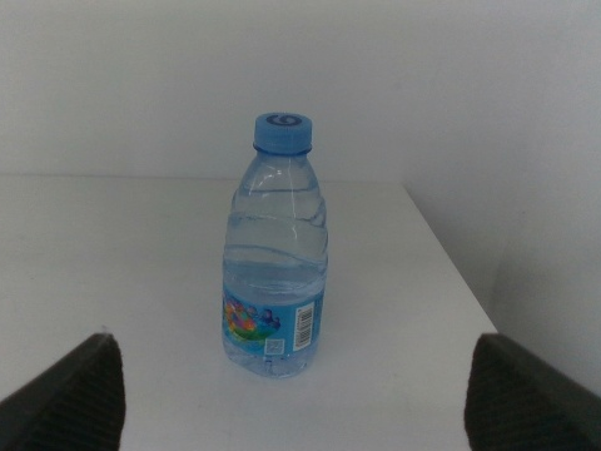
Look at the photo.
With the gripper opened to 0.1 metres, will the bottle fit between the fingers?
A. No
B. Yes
B
